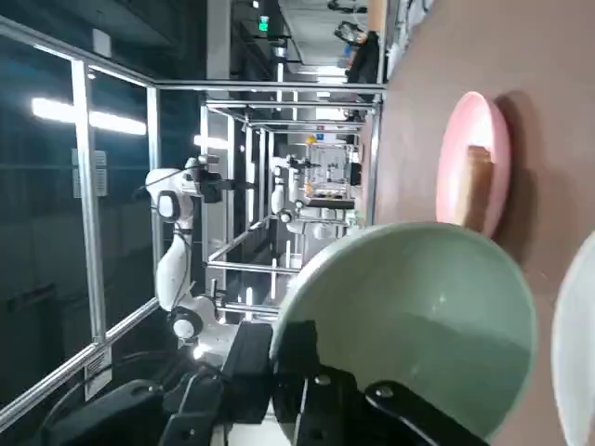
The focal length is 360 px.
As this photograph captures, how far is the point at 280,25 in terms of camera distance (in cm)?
598.9

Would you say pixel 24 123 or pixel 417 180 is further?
pixel 24 123

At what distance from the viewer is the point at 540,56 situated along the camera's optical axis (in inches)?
12.34

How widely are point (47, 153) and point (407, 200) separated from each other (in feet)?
11.080

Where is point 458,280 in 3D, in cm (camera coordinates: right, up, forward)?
(7.2, -2.4, 16.3)

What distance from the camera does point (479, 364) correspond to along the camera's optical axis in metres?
0.164

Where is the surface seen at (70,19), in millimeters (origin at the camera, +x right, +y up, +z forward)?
(-2083, 1884, 3227)

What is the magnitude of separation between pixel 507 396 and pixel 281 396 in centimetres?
10.2

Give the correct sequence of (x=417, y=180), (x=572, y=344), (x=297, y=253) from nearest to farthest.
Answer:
(x=572, y=344)
(x=417, y=180)
(x=297, y=253)

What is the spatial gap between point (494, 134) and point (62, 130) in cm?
382.0

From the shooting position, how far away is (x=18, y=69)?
9.247ft

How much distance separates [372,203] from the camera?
244.1cm

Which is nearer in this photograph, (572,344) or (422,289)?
(422,289)

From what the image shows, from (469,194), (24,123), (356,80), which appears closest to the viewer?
(469,194)

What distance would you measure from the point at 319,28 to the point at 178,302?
5.995 meters

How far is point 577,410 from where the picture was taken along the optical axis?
0.215m

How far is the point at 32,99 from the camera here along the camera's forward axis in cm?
293.9

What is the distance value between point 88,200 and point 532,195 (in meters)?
1.619

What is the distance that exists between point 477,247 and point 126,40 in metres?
4.770

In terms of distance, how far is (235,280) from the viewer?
6.424m

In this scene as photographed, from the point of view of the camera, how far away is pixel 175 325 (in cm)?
118.6

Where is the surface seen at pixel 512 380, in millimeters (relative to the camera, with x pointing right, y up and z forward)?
(90, -65, 151)

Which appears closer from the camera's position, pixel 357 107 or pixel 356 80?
pixel 357 107
